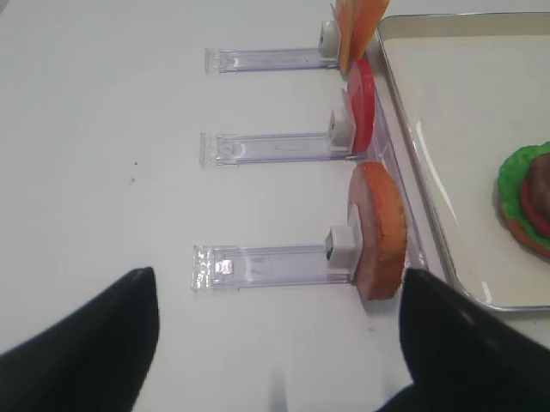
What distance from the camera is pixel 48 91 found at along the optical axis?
0.467 metres

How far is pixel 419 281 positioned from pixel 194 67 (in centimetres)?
43.6

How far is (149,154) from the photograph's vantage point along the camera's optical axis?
0.412 meters

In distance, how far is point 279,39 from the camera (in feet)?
1.694

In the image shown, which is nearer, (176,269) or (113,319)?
(113,319)

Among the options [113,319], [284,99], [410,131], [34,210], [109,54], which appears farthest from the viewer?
[109,54]

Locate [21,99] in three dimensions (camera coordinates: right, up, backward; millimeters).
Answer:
(-276, 95, -459)

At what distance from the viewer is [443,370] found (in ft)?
0.304

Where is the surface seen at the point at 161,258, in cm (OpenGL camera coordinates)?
(-9.4, -5.9, -34.6)

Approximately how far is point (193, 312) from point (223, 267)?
0.136ft

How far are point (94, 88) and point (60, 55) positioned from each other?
3.17 inches

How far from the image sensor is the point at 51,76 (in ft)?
1.578

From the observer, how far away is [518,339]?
0.080 metres

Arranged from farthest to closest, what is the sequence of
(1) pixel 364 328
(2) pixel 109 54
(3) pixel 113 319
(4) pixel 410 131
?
1. (2) pixel 109 54
2. (4) pixel 410 131
3. (1) pixel 364 328
4. (3) pixel 113 319

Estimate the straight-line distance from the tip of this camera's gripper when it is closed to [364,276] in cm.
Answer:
18.2

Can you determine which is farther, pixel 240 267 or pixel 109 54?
pixel 109 54

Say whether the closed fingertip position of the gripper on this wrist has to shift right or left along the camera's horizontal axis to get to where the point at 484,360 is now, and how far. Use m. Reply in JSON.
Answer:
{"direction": "right", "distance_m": 0.036}

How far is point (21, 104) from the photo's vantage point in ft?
1.492

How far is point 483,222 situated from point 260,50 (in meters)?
0.311

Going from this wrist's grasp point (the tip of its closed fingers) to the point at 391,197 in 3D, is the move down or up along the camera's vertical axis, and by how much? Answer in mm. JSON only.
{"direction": "up", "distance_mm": 21}

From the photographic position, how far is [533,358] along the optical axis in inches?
2.87

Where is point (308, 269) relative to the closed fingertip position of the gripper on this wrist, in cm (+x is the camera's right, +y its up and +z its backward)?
(2.5, -3.8, -21.8)

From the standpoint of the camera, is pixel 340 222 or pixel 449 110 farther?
pixel 449 110

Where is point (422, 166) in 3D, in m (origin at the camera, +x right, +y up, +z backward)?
(0.137, 0.020, -0.395)

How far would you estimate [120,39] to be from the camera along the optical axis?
521mm

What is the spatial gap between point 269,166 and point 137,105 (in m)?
0.165

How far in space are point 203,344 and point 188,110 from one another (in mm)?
245
